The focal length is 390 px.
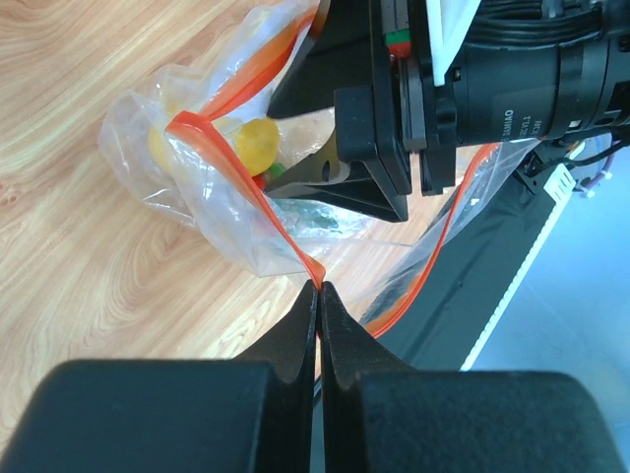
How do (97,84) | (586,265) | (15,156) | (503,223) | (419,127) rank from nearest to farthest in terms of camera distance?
(419,127) < (15,156) < (97,84) < (503,223) < (586,265)

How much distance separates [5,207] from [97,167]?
6.3cm

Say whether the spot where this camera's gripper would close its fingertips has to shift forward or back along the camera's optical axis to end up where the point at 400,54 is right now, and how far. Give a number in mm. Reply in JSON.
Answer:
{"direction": "back", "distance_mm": 34}

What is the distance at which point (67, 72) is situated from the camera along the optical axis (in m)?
0.270

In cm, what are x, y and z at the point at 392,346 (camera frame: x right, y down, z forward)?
(6.8, 10.3, 37.0)

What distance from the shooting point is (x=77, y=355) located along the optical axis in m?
0.270

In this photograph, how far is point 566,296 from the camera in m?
0.473

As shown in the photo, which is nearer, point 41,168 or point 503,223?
point 41,168

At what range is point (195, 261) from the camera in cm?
30.3

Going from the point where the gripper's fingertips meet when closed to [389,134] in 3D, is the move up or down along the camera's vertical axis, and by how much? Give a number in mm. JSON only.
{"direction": "up", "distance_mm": 50}

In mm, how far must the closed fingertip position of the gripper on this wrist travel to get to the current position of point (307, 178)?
56

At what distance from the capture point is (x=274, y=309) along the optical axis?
329 mm

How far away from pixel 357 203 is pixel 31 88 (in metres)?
0.242

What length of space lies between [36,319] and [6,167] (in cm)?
10.5

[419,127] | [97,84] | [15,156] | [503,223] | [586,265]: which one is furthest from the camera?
[586,265]

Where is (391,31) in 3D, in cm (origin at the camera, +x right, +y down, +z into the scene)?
(2.1, -6.2, 11.4)

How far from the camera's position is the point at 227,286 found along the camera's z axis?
0.313 m

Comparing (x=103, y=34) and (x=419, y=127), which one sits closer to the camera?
(x=419, y=127)

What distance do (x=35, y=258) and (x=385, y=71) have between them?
0.270 metres

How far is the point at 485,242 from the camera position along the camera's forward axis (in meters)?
0.420

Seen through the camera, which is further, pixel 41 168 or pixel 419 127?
pixel 41 168

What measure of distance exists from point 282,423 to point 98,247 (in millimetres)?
280

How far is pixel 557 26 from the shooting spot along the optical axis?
0.118 metres

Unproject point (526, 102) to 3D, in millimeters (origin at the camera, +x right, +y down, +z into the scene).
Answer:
(69, -46, 127)

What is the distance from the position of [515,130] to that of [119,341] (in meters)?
0.286

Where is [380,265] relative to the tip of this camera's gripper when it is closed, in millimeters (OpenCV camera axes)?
(58, 5, 222)

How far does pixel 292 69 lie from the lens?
18.4cm
